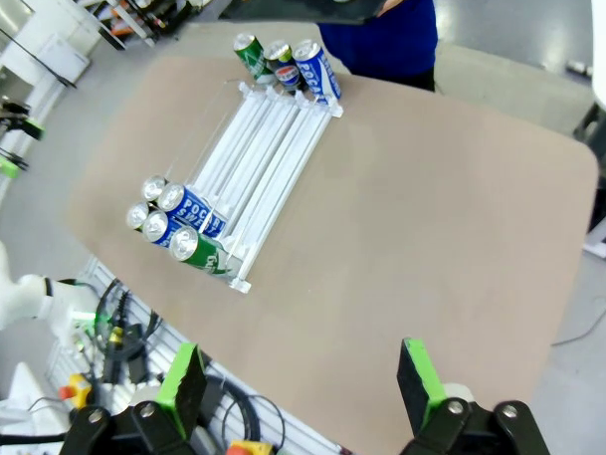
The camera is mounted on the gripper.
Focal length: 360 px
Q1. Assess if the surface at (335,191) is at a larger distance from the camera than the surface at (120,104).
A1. No.

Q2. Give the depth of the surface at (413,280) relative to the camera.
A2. 1.7 feet.

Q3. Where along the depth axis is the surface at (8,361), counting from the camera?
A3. 7.2 feet.

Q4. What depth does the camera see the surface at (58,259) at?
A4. 7.4 feet.

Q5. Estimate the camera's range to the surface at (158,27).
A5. 8.5 feet.

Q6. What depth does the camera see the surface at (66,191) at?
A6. 8.2 feet.

